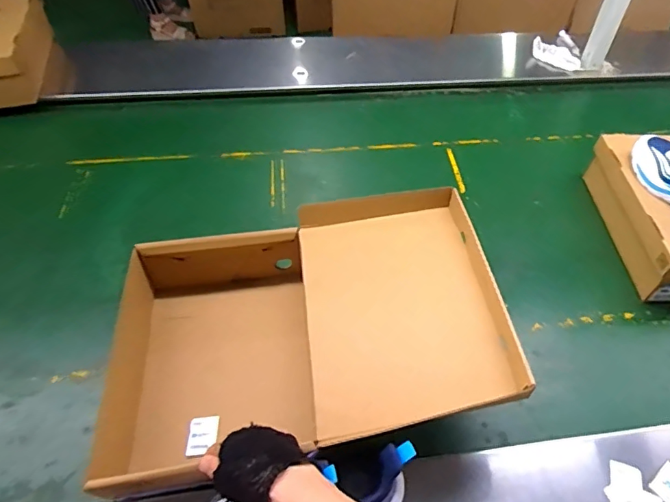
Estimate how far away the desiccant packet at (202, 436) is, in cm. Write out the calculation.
Edge pixels: (205, 416), (199, 456)
Real span ≈ 5.2 cm
Span in pixels = √((205 - 199)² + (456 - 416)²) = 40 px
Focal length ≈ 460 px
Distance from the camera = focal length · real span / span in pixels = 460 · 5.2 / 40 = 59.8 cm
